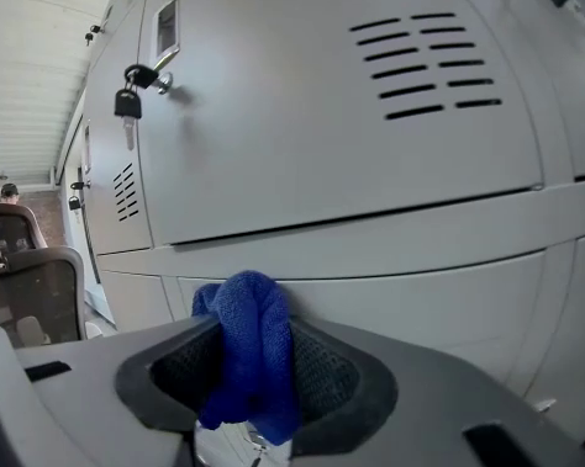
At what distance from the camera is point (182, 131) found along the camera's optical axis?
0.116 meters

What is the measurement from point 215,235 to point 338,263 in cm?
8.2

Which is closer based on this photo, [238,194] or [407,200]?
[407,200]

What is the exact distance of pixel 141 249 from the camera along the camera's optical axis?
171 mm

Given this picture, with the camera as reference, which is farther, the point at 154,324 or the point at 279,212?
the point at 154,324

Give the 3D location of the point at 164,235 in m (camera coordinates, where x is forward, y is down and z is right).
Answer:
(0.142, 0.003, -0.113)

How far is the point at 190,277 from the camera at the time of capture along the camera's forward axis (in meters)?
0.143

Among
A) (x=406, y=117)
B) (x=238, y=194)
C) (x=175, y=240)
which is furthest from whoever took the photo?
(x=175, y=240)

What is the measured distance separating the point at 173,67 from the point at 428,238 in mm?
223

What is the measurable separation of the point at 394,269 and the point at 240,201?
9.4 cm

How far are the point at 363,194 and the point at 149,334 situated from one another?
4.54 inches

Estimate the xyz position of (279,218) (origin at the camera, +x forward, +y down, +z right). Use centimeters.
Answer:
(10.4, -0.8, -0.7)

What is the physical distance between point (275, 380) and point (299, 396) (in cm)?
1.7

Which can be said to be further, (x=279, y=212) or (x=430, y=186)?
(x=279, y=212)

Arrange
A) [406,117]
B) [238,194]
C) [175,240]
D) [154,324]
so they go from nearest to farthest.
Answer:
1. [406,117]
2. [238,194]
3. [175,240]
4. [154,324]

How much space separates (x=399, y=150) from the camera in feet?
0.262

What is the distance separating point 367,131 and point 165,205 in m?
0.156

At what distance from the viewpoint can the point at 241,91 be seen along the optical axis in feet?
0.316

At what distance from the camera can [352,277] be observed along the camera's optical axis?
0.323 ft

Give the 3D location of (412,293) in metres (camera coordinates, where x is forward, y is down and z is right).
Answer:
(0.089, 0.031, 0.063)

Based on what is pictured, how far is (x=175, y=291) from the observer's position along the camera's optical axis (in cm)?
15.5

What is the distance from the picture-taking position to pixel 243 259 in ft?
0.389

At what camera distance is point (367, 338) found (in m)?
0.073
